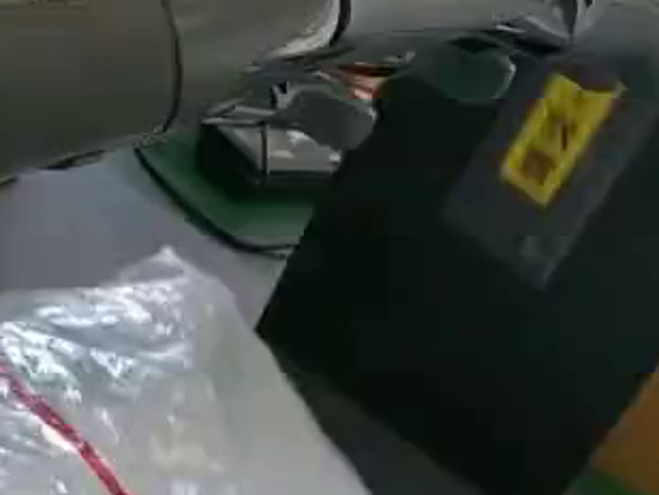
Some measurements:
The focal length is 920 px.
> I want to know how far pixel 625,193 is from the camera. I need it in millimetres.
314
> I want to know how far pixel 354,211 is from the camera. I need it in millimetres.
367
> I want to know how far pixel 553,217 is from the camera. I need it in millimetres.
329
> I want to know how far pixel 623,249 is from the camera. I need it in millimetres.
319
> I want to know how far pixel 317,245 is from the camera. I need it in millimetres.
378
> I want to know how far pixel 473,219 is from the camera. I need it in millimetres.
344
